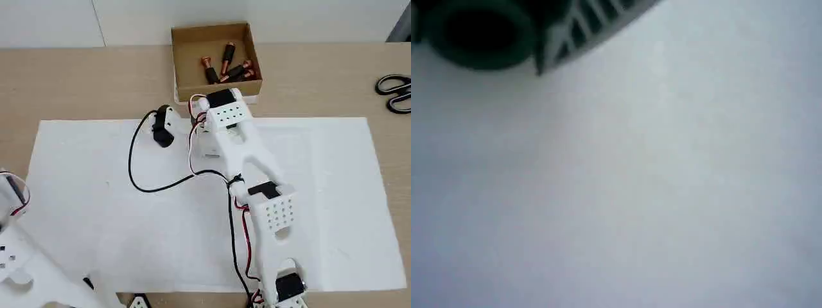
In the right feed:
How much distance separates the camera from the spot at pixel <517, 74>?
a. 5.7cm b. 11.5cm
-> b
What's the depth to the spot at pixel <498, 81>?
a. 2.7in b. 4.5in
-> b
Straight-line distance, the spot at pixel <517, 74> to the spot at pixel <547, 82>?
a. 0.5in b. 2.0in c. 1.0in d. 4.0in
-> a
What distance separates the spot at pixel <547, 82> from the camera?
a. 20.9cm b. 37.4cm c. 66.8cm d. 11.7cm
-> d
